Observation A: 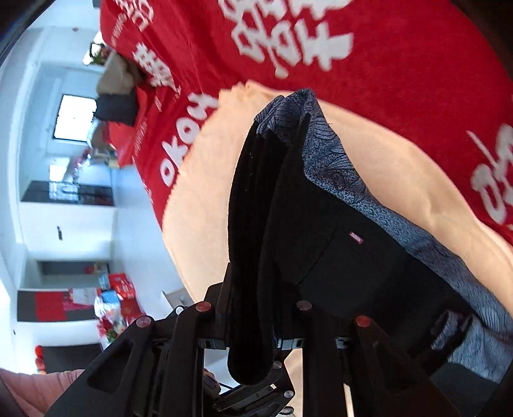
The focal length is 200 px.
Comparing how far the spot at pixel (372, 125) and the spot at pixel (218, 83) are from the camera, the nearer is the spot at pixel (372, 125).
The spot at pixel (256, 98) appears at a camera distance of 35 cm.
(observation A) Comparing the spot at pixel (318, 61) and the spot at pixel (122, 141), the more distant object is the spot at pixel (122, 141).
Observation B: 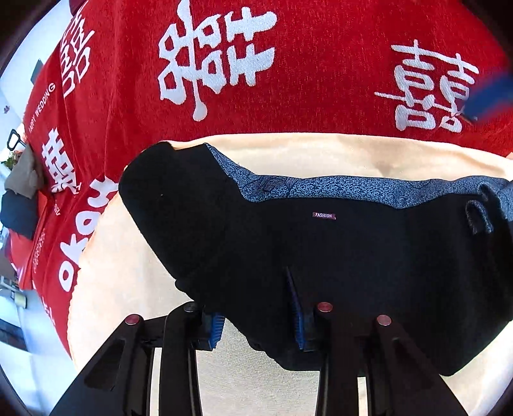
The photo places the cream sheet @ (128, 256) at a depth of 24 cm.
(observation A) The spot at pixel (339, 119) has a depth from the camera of 25 cm.
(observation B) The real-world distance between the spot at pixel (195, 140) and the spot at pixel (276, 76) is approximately 16 cm.
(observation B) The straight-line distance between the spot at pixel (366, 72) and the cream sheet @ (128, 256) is 42 cm.
